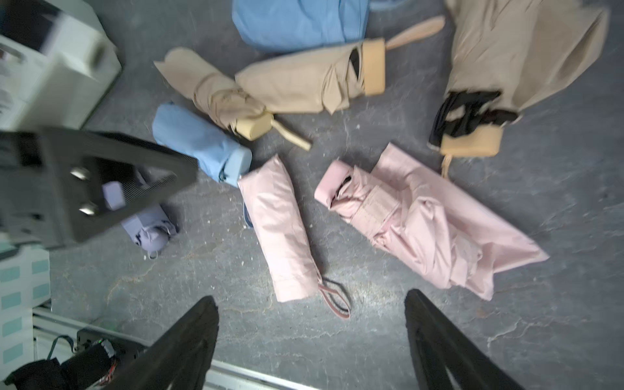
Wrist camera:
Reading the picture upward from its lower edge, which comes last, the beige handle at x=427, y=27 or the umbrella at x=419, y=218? The beige handle
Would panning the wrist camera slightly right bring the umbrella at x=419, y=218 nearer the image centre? Yes
